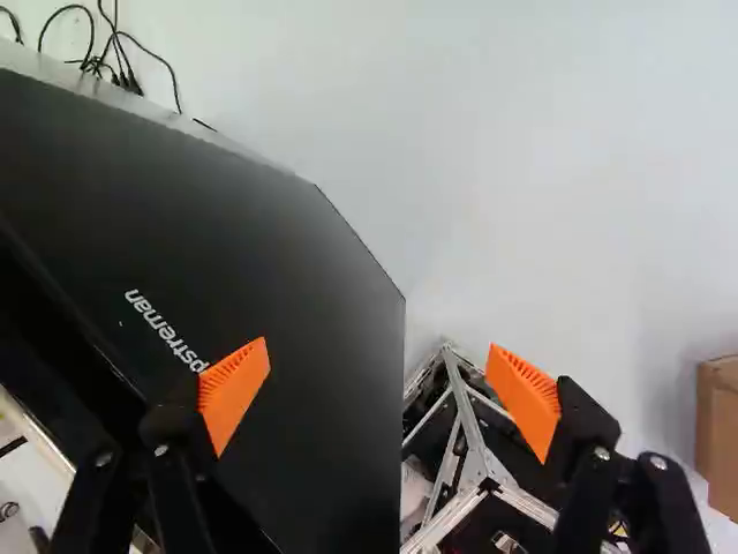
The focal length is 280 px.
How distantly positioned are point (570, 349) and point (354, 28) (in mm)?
1157

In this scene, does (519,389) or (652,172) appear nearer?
(519,389)

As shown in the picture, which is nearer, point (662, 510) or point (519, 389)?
point (662, 510)

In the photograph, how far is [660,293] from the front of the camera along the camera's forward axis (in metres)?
0.837

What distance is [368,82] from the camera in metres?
0.781

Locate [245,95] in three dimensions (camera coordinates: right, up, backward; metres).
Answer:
(-0.406, 0.584, -0.822)

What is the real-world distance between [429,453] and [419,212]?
0.645m

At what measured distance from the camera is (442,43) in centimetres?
74.3

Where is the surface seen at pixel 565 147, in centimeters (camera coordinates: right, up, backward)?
(52.5, 40.1, -77.3)

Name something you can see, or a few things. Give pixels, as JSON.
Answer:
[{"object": "open black fridge door", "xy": [305, 300]}]

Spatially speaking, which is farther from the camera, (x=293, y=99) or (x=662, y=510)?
(x=293, y=99)

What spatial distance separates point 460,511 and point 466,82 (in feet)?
3.193

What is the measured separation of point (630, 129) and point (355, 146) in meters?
0.769

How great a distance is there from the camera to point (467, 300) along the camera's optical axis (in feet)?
2.908

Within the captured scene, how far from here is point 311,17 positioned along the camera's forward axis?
0.757 meters

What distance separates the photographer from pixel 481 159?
2.620 ft

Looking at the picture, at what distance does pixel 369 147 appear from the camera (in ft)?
2.685

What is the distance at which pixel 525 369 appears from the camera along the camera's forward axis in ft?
0.487
